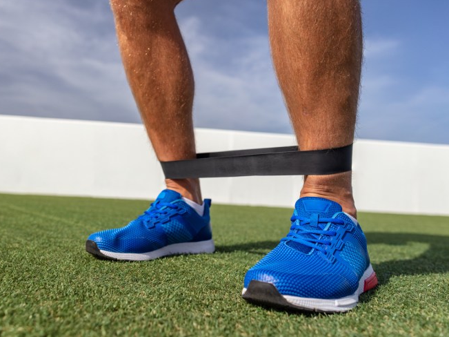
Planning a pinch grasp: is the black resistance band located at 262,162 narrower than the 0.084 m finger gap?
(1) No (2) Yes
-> 2
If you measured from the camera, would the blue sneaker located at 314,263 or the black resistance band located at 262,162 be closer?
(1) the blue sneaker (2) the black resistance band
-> 1
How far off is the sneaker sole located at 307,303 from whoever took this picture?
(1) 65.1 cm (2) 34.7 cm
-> 1
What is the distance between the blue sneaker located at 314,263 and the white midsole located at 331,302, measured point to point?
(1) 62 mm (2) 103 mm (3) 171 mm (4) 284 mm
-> 1
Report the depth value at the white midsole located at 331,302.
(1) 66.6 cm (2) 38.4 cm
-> 1
